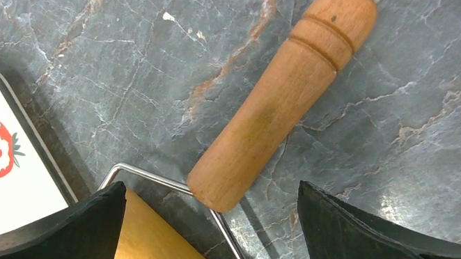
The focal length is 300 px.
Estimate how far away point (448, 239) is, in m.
0.138
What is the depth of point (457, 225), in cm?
13.6
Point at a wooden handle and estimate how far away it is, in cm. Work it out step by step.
Location: (329, 34)
Opposite edges: (260, 78), (304, 113)
Size in the image = √((304 − 260)² + (113 − 78)²) = 56 px
Actual size ≈ 2.5 cm
Depth = focal length × actual size ÷ size in the image = 300 × 2.5 ÷ 56 = 13.4 cm
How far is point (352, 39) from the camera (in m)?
0.124
